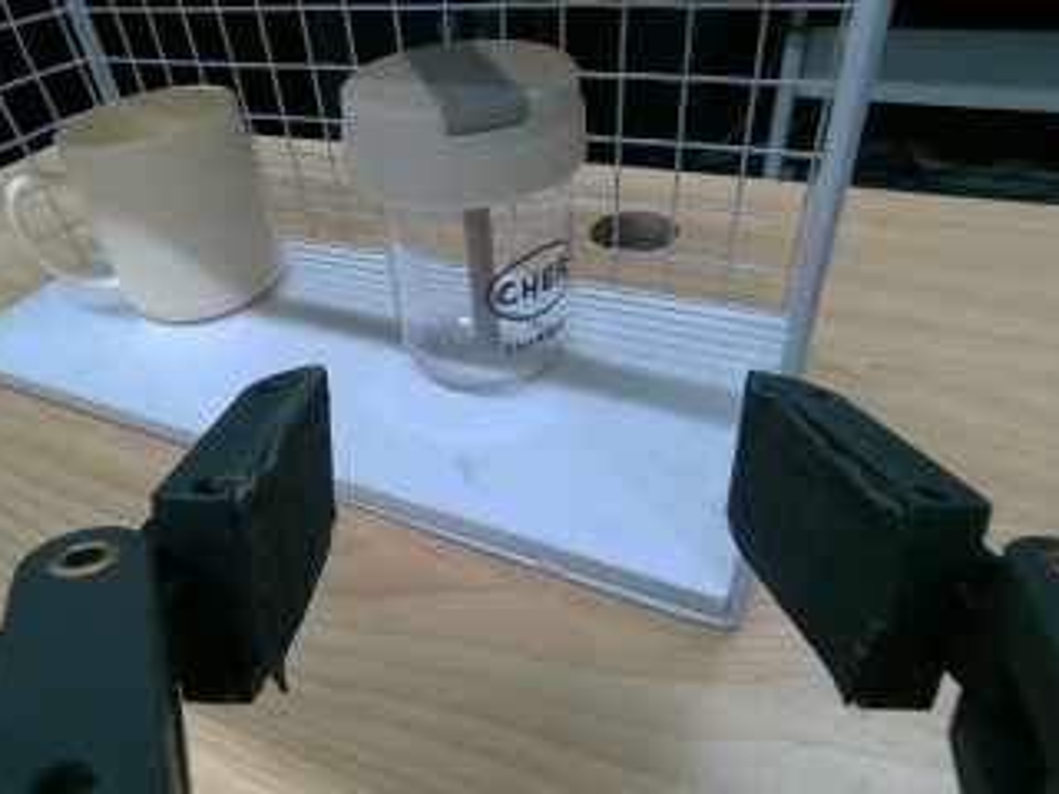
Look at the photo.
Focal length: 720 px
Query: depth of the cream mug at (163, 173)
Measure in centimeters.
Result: 30.4 cm.
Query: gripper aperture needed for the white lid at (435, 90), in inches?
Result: 3.0 in.
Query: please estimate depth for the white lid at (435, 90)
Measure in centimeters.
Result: 22.2 cm.
